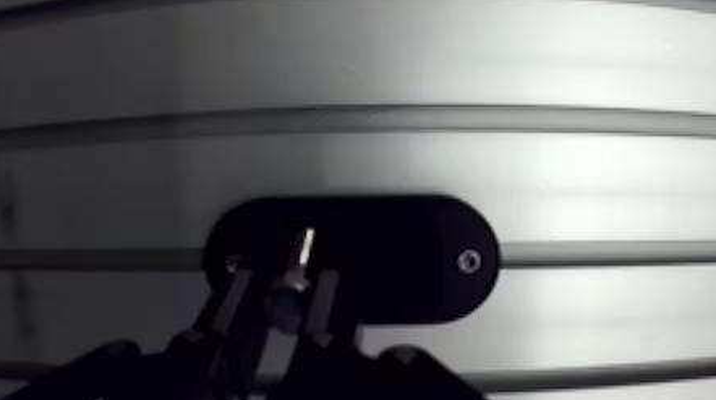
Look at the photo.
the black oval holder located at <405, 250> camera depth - 21.1 centimetres.
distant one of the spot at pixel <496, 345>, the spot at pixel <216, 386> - The spot at pixel <496, 345>.
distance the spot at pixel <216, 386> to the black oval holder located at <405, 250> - 9.8 centimetres.
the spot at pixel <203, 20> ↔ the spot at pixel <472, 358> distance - 16.1 centimetres.
